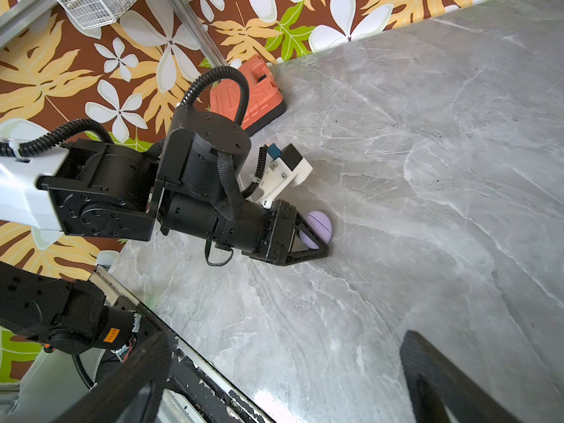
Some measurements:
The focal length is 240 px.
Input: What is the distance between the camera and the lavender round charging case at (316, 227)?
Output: 33.8 centimeters.
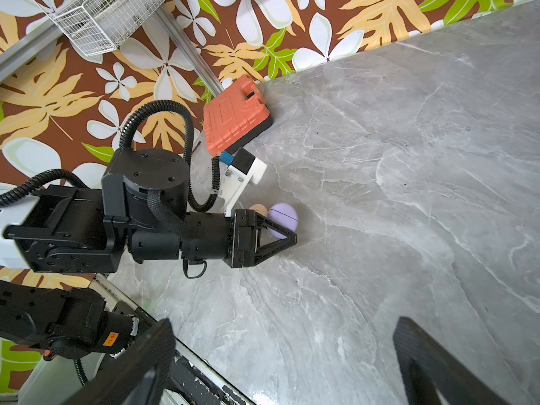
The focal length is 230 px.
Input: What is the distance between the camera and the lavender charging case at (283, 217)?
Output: 33.2 centimeters.
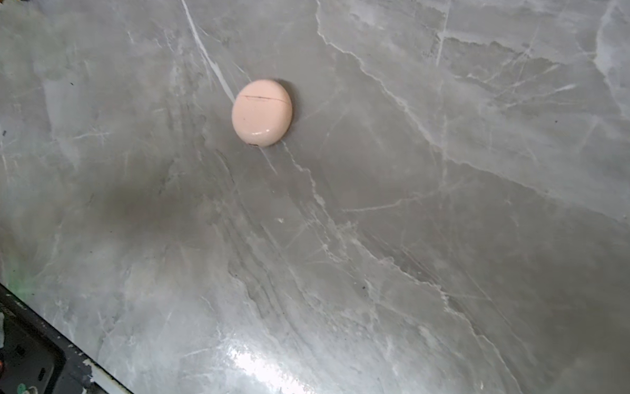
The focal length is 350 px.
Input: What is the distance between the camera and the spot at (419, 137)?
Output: 25.2 centimeters.
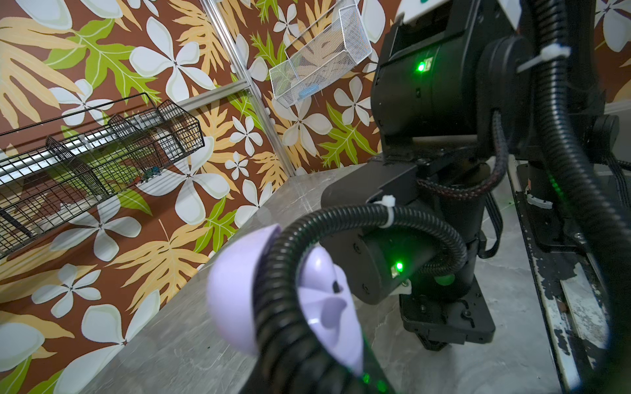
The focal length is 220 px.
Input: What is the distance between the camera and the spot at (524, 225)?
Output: 32.4 centimeters.
